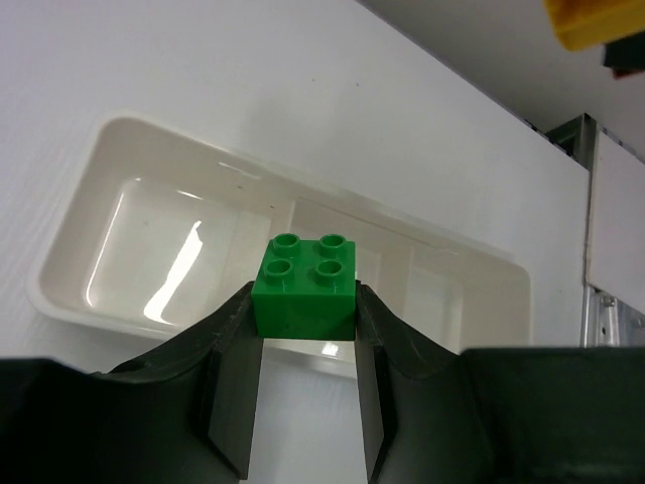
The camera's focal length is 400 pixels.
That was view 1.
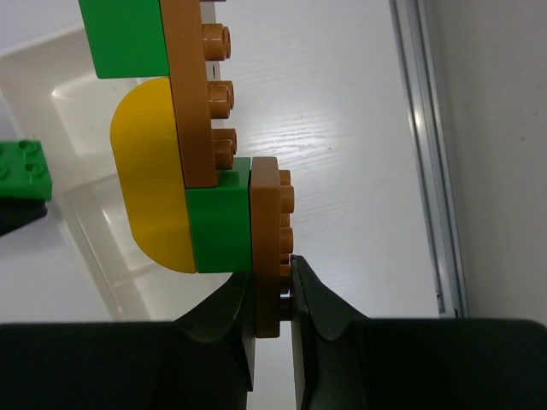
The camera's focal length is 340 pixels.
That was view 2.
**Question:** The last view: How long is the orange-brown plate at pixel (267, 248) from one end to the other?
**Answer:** 0.068 m

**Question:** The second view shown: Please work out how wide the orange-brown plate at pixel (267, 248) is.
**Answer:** 0.014 m

